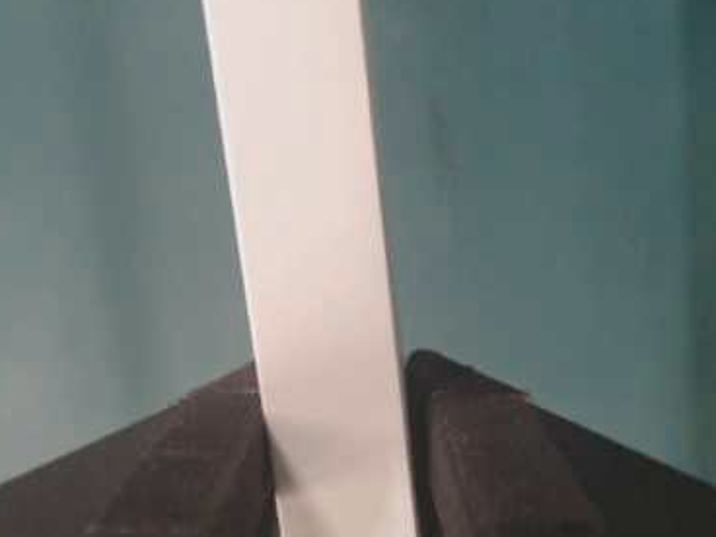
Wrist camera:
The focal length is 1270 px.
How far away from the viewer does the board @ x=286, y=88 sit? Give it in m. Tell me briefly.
Approximately 0.119 m.
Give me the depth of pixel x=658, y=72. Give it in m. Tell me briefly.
0.454 m from the camera.
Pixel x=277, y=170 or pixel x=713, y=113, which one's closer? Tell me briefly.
Pixel x=277, y=170 is closer.
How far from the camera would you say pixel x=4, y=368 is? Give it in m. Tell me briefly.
Estimated at 0.492 m.
